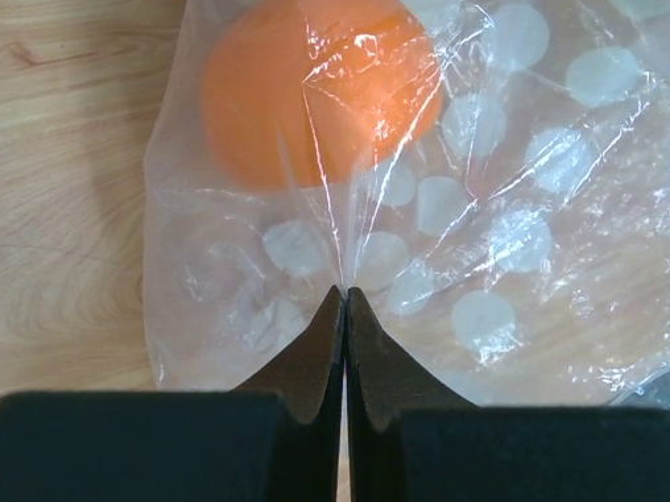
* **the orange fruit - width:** 6.8 cm
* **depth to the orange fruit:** 13.1 cm
